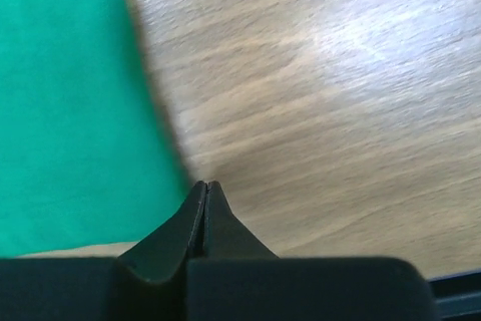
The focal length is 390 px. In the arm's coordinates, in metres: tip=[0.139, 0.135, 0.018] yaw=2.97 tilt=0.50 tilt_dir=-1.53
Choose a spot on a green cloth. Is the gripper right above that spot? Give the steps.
Green cloth: pixel (34, 147)
Going straight down, the gripper lands at: (210, 180)
Gap right in the image: about -0.070 m
Gap up in the image: about 0.013 m
Image right, in the arm's axes = (cos(yaw), sin(yaw)) = (cos(2.97), sin(2.97)) = (-0.985, 0.171)
Image up, in the arm's axes = (-sin(yaw), cos(yaw)) = (-0.171, -0.985)
Move = gap right * image right + gap up * image up = -0.070 * (-0.985, 0.171) + 0.013 * (-0.171, -0.985) = (0.067, -0.025) m
Goal = tip + move = (0.139, 0.135) + (0.067, -0.025) = (0.206, 0.110) m
Length of the move = sqrt(0.067^2 + (-0.025)^2) = 0.072 m
Lined up (within 0.02 m)? 0.072 >= 0.02, so no
